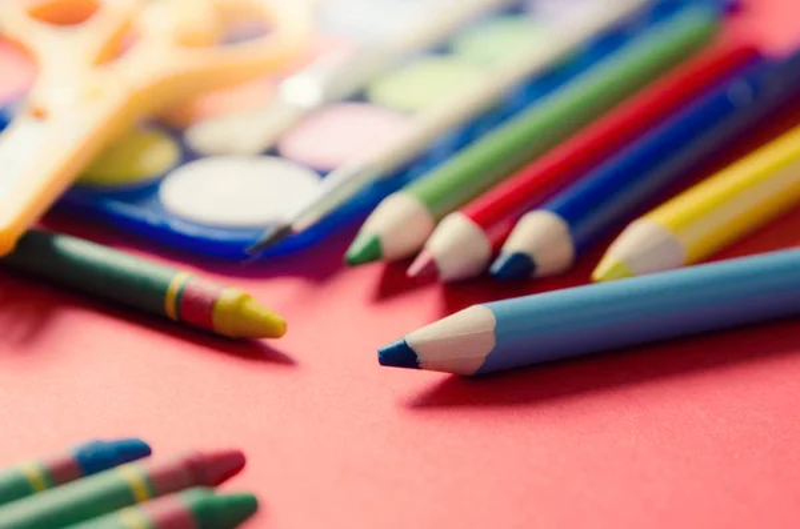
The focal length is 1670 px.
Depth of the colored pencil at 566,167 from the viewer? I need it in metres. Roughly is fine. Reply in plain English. The colored pencil at 566,167 appears at a camera distance of 0.27 m.
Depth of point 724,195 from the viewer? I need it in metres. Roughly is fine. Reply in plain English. Point 724,195 appears at a camera distance of 0.26 m.
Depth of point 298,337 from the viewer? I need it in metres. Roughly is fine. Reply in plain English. Point 298,337 appears at a camera distance of 0.24 m.
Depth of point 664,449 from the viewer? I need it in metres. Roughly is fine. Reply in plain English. Point 664,449 appears at a camera distance of 0.22 m.
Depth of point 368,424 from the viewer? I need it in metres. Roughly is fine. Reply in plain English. Point 368,424 appears at a camera distance of 0.23 m.
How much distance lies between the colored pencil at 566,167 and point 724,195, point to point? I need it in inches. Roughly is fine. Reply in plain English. The direct distance between the colored pencil at 566,167 and point 724,195 works out to 1 in.
